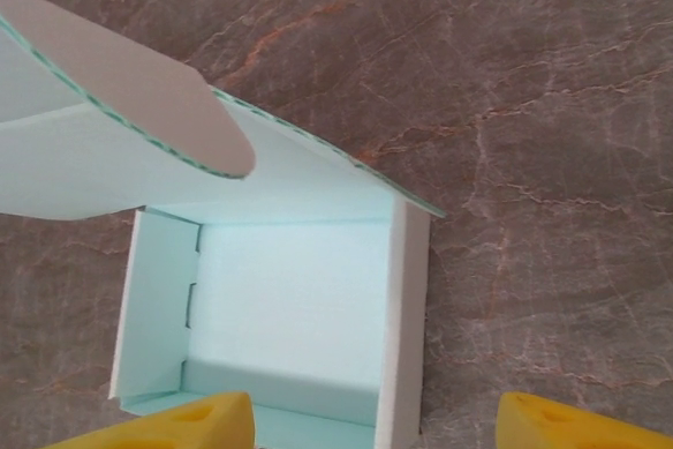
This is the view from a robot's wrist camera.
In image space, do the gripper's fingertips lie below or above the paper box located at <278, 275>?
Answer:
In the photo, the gripper's fingertips are below the paper box located at <278, 275>.
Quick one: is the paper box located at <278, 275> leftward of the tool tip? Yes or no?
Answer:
Yes.
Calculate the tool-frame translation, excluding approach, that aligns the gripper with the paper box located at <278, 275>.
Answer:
You'd move 0.052m left and 0.050m down.
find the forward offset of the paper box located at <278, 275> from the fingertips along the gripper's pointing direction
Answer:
About 0.143m, forward only.
